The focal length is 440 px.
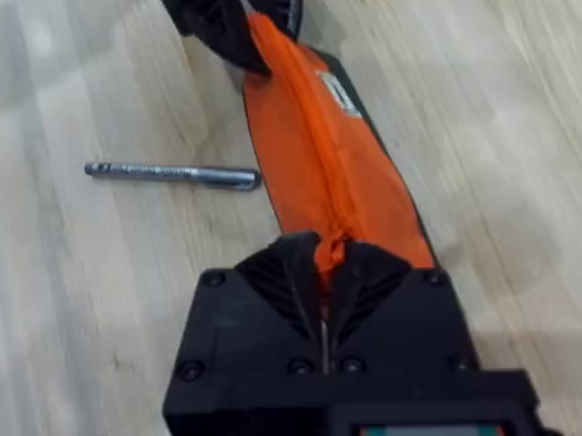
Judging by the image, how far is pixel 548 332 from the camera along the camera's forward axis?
0.262 meters

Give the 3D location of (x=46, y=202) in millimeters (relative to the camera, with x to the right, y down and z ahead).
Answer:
(-196, -13, 372)

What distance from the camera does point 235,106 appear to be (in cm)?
34.7

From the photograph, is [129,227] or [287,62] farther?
[129,227]

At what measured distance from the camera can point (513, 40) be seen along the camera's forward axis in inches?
11.89

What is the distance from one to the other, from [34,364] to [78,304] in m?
0.054

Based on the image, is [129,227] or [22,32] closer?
[129,227]

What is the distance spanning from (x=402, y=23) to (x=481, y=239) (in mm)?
171

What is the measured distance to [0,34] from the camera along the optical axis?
42.2 centimetres

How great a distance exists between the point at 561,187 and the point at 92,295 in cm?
33.9

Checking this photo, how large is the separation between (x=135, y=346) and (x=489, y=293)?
0.246 metres

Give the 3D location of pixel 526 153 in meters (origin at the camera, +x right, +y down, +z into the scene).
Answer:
(0.157, -0.043, 0.285)

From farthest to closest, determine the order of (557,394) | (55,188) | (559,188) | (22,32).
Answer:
1. (22,32)
2. (55,188)
3. (559,188)
4. (557,394)

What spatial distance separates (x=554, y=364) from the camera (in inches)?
10.15

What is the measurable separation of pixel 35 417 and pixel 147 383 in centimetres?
9.0

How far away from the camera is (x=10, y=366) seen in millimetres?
350

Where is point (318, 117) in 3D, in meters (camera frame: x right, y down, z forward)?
(0.014, -0.049, 0.215)

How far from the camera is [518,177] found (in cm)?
28.4

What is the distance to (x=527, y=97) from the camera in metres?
0.292

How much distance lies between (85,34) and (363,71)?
249mm

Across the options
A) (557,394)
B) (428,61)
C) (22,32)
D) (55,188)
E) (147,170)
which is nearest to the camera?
(557,394)

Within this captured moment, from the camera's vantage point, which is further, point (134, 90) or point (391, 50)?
point (134, 90)

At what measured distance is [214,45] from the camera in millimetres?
269
